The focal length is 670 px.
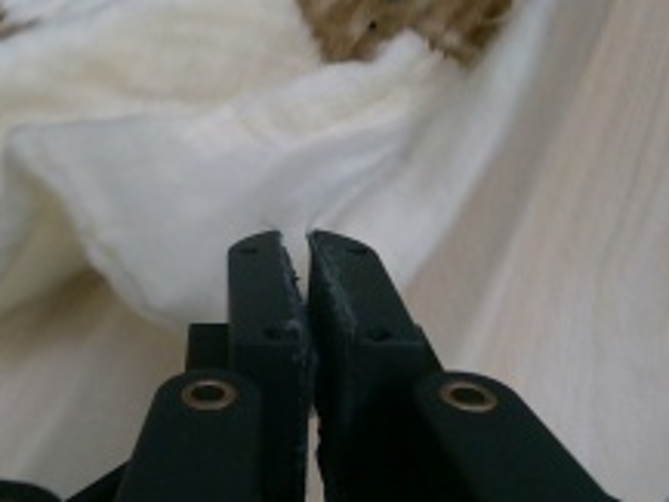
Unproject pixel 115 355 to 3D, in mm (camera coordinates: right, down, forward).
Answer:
(-49, 24, 146)

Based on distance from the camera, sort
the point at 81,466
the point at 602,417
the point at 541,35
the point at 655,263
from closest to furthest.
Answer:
1. the point at 81,466
2. the point at 602,417
3. the point at 655,263
4. the point at 541,35

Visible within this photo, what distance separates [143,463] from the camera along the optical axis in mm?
60

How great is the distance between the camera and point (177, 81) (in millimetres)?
177

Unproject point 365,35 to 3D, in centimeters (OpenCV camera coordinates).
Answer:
(0.8, -5.7, 17.9)

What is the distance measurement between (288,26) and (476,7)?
5.0 centimetres

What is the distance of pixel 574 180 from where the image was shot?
0.636 ft

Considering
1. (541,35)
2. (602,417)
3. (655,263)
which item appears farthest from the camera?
(541,35)

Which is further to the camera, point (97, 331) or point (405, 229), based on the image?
point (405, 229)

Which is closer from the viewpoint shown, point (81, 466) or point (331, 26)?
point (81, 466)

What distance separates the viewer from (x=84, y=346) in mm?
145

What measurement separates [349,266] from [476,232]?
8.9cm

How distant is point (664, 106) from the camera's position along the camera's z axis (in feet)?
0.701

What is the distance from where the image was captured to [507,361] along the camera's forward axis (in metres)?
0.164

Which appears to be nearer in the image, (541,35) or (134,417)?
(134,417)

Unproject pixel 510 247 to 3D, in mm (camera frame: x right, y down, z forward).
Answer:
(44, -1, 179)

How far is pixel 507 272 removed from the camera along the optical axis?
176 mm

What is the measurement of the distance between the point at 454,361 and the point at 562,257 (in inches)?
1.70

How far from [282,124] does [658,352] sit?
10.6 cm

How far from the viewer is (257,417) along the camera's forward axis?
6.8 centimetres

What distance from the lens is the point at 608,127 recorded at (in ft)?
0.675

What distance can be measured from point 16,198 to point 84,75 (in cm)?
4.5

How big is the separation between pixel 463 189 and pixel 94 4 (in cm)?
12.2
